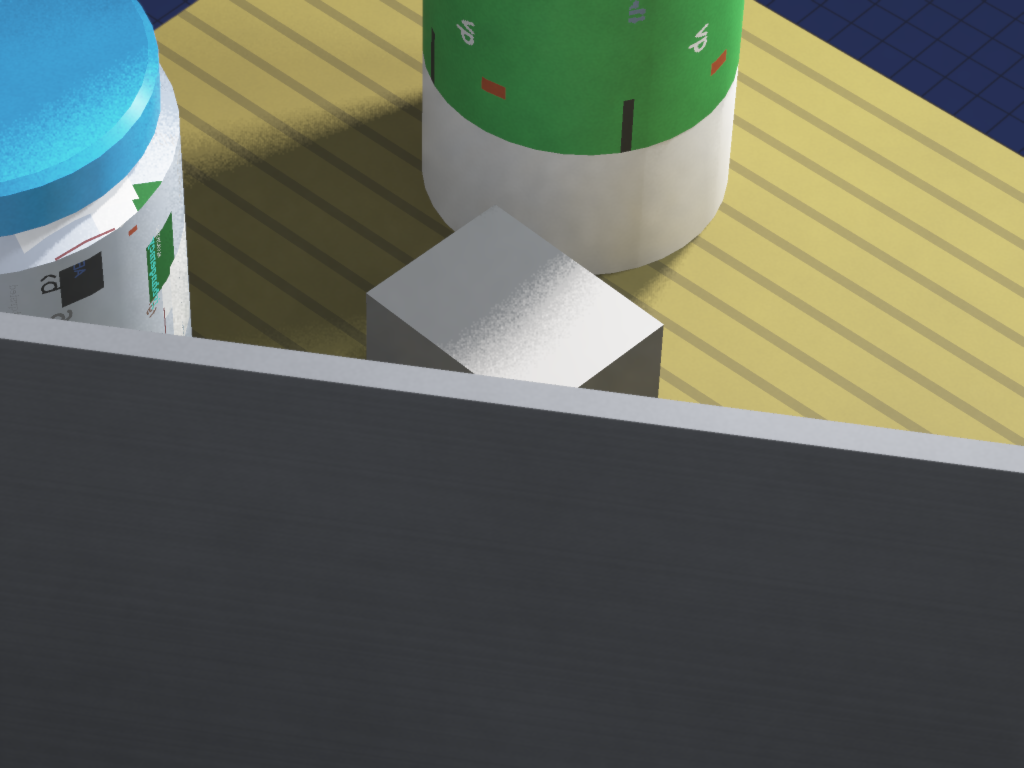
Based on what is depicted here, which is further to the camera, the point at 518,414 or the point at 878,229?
the point at 878,229

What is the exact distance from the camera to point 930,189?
919 millimetres

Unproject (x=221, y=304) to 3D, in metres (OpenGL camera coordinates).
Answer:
(-0.069, 0.019, -0.886)

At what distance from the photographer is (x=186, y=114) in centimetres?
93.1

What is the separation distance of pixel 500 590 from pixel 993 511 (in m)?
0.083

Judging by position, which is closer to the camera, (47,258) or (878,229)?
(47,258)

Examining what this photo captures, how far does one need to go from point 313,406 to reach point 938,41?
1.495 metres

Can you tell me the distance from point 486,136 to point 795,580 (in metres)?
0.303

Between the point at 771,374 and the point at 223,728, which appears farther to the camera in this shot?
the point at 771,374

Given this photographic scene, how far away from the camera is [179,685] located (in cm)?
63.1

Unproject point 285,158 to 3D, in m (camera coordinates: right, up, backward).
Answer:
(-0.056, 0.056, -0.921)

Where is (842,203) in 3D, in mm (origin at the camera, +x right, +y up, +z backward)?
(81, 44, -915)

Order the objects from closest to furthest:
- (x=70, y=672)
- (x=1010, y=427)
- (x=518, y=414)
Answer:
(x=518, y=414), (x=70, y=672), (x=1010, y=427)

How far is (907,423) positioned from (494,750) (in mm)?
259

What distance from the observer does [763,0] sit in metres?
2.053

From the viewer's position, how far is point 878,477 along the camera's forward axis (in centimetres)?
56.6

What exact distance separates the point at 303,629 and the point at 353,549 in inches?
0.94

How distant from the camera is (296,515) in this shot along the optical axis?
1.949ft

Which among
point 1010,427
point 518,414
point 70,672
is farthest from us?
point 1010,427

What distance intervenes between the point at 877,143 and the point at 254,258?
160 millimetres

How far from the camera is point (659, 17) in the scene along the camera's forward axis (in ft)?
2.755

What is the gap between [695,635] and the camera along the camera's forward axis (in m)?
0.600

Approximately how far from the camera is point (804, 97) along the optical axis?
94.1cm
